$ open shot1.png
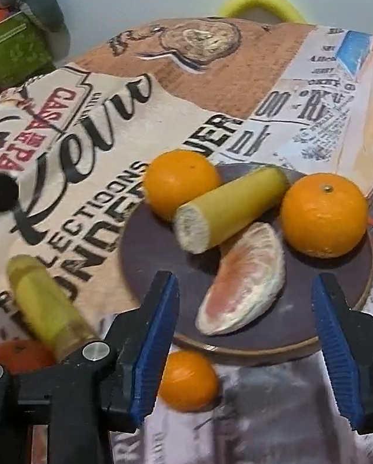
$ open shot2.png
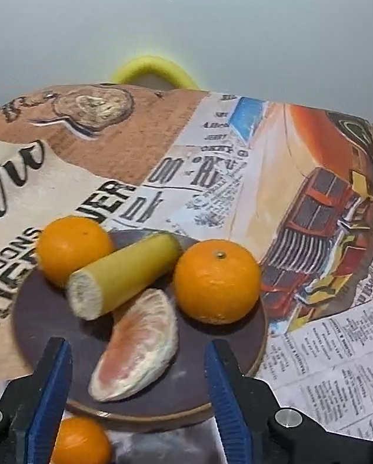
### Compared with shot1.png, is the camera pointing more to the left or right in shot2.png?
right

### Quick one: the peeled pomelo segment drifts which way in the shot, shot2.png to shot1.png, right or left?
right

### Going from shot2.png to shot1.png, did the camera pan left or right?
left

